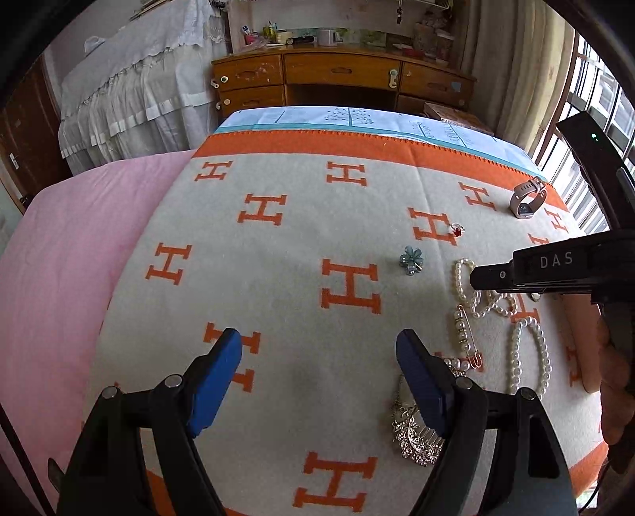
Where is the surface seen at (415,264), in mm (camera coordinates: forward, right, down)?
(190, 82, -4)

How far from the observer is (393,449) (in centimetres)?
12.3

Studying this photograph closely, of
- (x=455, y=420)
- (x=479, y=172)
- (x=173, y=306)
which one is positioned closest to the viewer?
(x=455, y=420)

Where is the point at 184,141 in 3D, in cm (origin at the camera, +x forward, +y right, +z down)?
(101.6, -69.0, -66.7)

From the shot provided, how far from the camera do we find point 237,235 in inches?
8.76

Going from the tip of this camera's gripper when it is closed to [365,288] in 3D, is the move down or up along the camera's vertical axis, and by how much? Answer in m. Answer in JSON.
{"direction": "up", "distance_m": 0.020}

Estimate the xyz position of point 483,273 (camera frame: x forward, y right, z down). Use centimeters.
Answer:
(15.7, 12.9, 0.3)

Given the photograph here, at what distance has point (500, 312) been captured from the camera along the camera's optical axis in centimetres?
17.0

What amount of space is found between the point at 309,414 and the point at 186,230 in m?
0.21

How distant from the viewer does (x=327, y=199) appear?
0.802 feet

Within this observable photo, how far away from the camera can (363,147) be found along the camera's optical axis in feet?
1.00

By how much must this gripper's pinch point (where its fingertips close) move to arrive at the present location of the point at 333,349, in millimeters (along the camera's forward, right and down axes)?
(33, 12, 21)

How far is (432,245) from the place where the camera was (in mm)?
211

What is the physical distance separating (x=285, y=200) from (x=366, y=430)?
220mm

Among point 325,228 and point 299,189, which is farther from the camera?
point 299,189

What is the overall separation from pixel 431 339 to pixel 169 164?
699 mm

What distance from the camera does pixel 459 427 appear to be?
50 mm

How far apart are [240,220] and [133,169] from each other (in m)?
0.64

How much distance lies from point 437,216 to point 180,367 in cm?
27.6

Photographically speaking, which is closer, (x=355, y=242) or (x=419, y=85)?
(x=355, y=242)

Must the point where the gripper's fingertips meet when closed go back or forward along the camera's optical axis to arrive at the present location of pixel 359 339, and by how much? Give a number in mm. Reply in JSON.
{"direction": "forward", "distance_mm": 37}

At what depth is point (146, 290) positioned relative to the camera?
19.2 centimetres

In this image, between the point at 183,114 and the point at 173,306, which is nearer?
the point at 173,306

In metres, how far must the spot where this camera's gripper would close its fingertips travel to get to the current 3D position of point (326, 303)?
0.05

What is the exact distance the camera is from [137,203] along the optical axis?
45.9cm

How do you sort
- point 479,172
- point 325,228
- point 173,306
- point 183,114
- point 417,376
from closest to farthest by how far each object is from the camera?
point 417,376
point 173,306
point 325,228
point 479,172
point 183,114

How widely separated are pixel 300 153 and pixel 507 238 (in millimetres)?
281
